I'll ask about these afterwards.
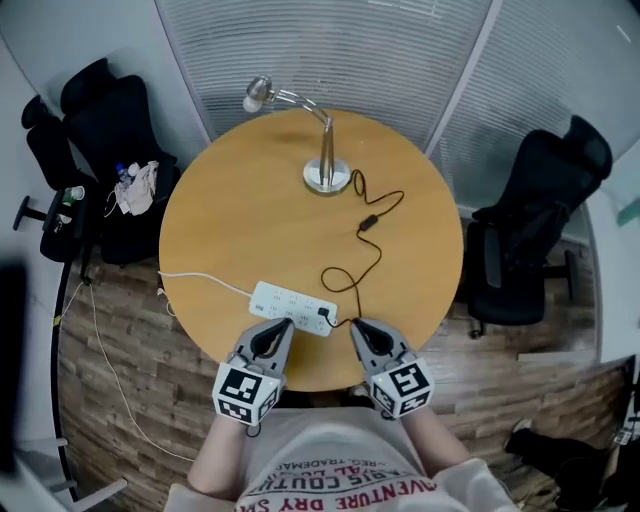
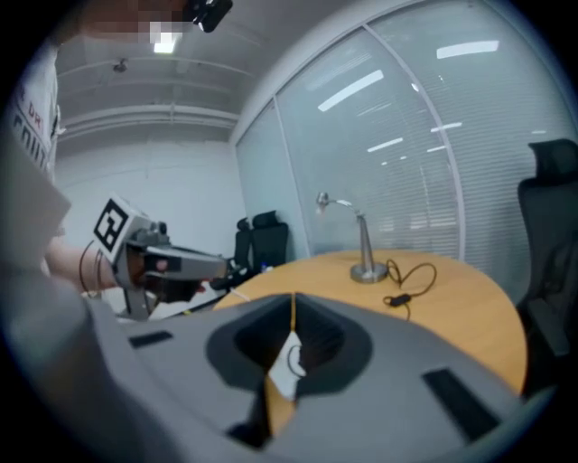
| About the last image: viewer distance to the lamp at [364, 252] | 48 cm |
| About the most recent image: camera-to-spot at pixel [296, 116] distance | 102 cm |
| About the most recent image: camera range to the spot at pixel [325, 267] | 70 cm |
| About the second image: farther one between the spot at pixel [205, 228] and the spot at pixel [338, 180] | the spot at pixel [205, 228] |
